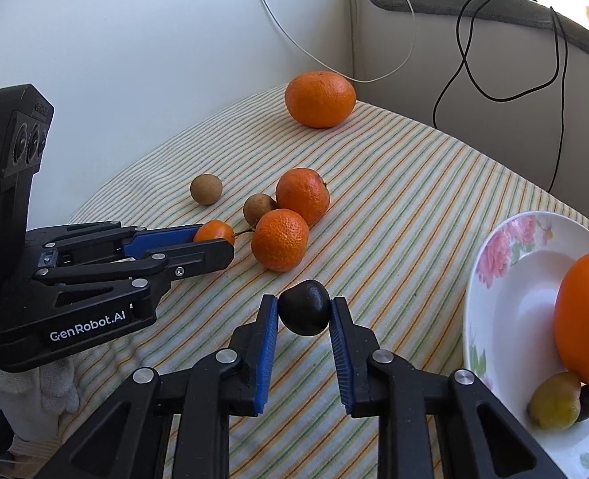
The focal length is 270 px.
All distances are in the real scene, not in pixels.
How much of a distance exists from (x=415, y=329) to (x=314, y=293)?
67 mm

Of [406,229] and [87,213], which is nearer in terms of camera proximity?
[406,229]

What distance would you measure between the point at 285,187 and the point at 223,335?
0.321 feet

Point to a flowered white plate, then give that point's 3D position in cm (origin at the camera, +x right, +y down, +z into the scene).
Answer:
(502, 283), at (11.6, 2.5, 11.8)

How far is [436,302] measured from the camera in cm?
13.9

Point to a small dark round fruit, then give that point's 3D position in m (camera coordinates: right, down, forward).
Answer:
(304, 313), at (0.004, 0.030, 0.109)

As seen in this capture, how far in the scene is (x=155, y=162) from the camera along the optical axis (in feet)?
0.899

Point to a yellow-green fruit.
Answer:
(554, 400)

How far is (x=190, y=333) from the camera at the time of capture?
0.474 feet

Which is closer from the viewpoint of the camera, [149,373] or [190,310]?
[149,373]

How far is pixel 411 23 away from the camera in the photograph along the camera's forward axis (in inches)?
11.86

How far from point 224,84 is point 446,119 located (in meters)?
0.356

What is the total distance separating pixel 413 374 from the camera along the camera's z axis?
0.218 ft

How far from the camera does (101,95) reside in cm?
20.7

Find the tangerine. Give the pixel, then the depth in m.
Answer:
(213, 231), 0.159 m

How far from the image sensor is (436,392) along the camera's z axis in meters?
0.062

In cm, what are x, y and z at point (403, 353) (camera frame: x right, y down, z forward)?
(5.6, 5.9, 12.5)

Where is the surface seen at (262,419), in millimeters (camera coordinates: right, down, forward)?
(-16, 88, 111)

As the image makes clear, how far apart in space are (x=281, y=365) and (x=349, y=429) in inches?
1.89

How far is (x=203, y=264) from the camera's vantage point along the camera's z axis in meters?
0.134
